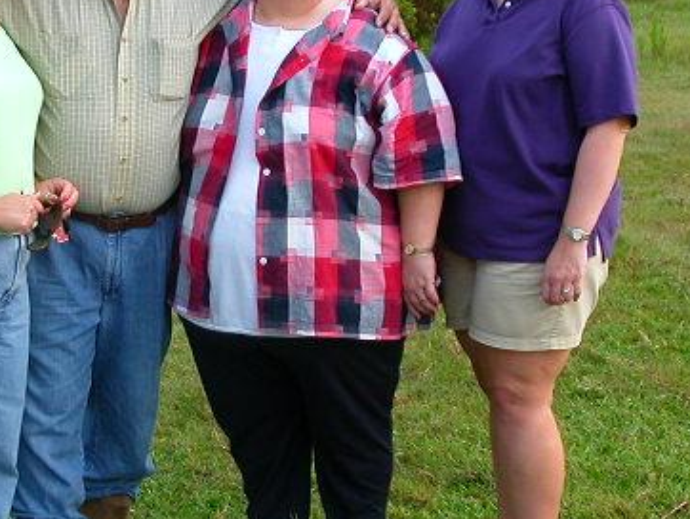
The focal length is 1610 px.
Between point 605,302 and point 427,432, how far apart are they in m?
1.75

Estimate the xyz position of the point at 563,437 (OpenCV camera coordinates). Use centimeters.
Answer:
(67, 55, 502)

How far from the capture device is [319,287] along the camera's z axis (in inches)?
134

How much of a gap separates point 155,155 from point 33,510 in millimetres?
858

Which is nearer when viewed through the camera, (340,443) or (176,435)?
(340,443)

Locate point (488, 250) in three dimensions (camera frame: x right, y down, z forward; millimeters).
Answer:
(313, -19, 3520)

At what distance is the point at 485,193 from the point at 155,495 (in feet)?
5.16

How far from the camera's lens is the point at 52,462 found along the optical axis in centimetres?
360

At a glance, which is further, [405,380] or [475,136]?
[405,380]

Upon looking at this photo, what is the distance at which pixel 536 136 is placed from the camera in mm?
3433

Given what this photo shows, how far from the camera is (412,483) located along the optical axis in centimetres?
464

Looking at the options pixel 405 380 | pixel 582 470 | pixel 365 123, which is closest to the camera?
pixel 365 123

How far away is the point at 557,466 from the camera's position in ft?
12.1

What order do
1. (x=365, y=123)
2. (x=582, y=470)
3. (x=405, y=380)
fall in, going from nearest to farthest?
(x=365, y=123)
(x=582, y=470)
(x=405, y=380)

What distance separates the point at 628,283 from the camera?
22.6ft

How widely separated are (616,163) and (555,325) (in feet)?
1.24

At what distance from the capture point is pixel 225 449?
4.92 meters

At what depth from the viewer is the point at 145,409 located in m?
3.76

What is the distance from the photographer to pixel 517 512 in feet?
12.3

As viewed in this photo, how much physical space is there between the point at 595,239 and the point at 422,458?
151 cm

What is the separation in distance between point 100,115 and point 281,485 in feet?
3.28

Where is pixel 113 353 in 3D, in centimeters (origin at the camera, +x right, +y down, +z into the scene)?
(-53, 22, 367)
